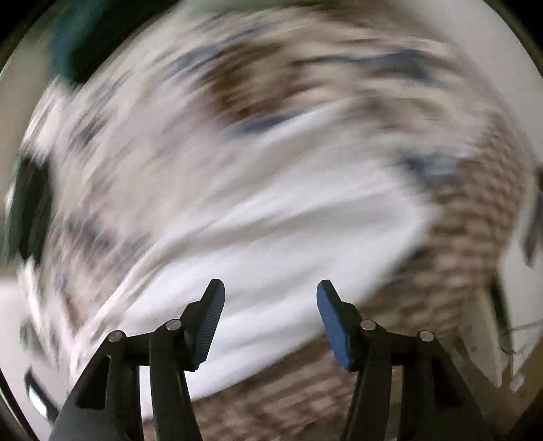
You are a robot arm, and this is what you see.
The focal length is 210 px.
Query: What's the distance from my viewpoint to the spot at (337, 353)?
Result: 0.079 m
Query: how far away is the spot at (400, 347) from the camera in this shot
Result: 0.065 m
Query: Compute the norm of the vector from the spot at (189, 364) to the spot at (400, 347).
Result: 0.087 m
Query: What's the as-the-crow-flies distance from the spot at (337, 353) to the spot at (365, 348)?
Result: 0.016 m
Query: Which is farther from the spot the photo was taken from, the spot at (366, 65) or the spot at (142, 346)?
Result: the spot at (366, 65)
